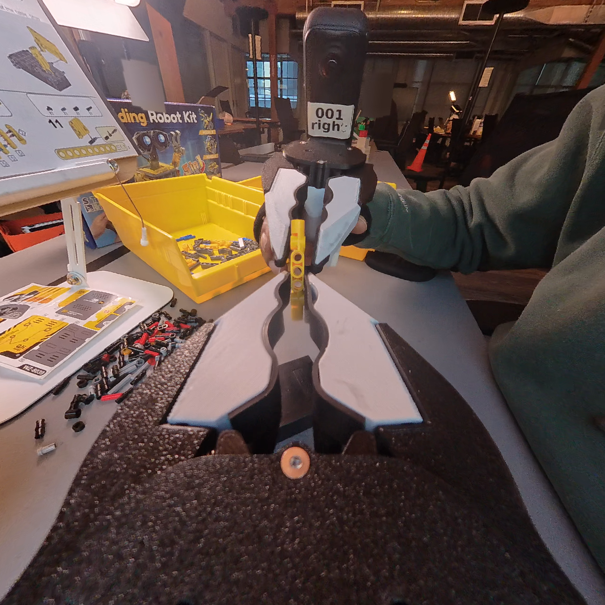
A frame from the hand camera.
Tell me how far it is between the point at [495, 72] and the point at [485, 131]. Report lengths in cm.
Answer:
approx. 268.2 cm
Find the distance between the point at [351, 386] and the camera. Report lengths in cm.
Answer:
approx. 7.3 cm
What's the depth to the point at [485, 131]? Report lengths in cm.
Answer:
approx. 355.7 cm
